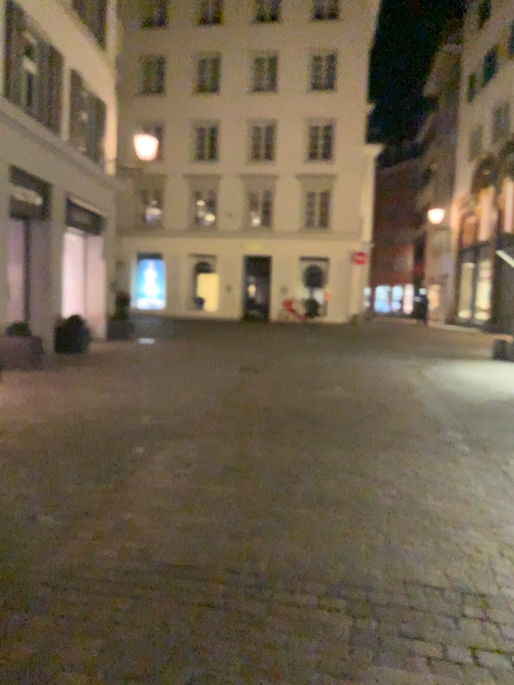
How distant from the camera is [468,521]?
3629 mm

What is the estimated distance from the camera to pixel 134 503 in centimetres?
370

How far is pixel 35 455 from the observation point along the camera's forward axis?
15.0ft

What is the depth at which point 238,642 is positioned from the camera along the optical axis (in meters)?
2.29

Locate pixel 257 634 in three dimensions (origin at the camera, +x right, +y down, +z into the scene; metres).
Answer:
(0.00, 1.21, 2.34)

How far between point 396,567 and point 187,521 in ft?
3.99

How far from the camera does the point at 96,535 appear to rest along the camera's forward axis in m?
3.22

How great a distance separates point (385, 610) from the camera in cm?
257

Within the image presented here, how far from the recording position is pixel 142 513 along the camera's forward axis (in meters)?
3.53

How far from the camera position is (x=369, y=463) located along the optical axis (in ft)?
15.3

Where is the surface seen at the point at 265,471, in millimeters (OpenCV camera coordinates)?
(69, 1028, 4375)

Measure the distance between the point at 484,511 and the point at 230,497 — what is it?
1.68 m

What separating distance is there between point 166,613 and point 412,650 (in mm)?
1021

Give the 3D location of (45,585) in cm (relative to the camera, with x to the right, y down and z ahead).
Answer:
(-97, 116, 268)

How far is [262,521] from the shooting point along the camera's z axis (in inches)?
136
